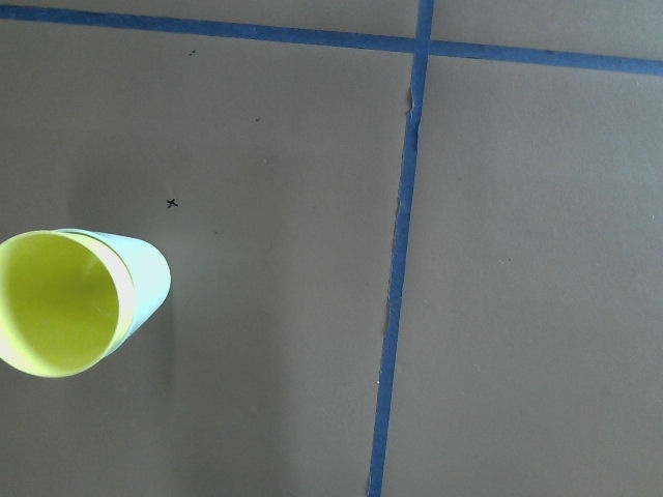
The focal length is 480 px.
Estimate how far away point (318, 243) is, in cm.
34.3
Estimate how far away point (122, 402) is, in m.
0.353
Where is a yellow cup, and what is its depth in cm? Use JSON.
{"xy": [79, 289], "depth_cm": 32.6}
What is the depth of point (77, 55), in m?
0.335
